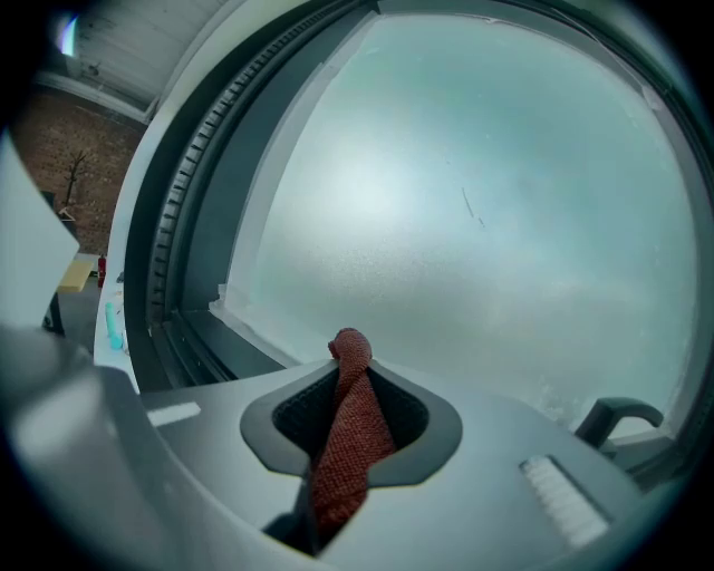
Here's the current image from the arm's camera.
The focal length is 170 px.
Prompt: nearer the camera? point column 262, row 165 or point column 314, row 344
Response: Point column 314, row 344

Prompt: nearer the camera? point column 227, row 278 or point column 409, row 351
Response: Point column 409, row 351

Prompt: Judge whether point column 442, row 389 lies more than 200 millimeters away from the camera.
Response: No

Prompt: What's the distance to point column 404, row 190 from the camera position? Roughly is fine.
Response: 113 millimeters

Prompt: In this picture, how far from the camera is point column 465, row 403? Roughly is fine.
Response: 105 millimeters

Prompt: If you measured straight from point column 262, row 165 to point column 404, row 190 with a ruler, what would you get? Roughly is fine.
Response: 175 millimeters

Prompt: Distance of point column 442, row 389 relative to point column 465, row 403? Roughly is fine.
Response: 30 millimeters

